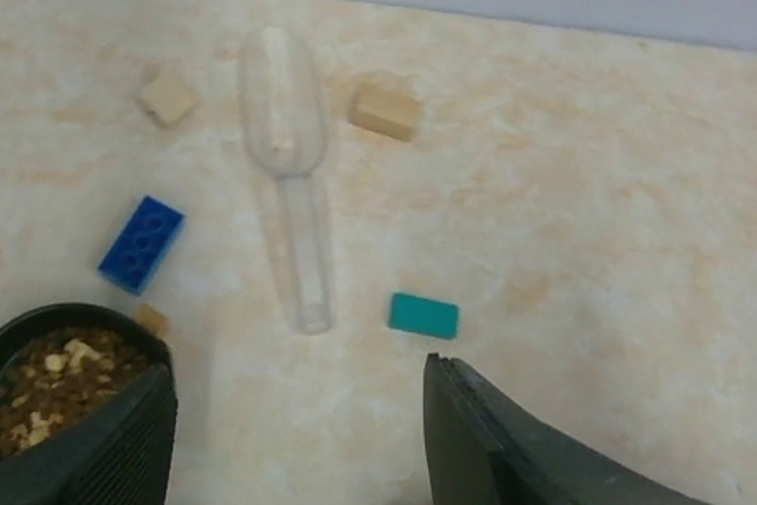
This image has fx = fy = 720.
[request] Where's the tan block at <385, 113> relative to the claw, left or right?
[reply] The answer is right.
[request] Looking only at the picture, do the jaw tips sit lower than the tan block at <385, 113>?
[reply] Yes.
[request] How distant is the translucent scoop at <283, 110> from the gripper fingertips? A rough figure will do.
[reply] 447 mm, roughly.
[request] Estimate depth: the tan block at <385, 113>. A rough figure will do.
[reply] 561 mm, roughly.
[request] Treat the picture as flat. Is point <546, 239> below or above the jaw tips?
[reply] Point <546, 239> appears above the jaw tips in the picture.
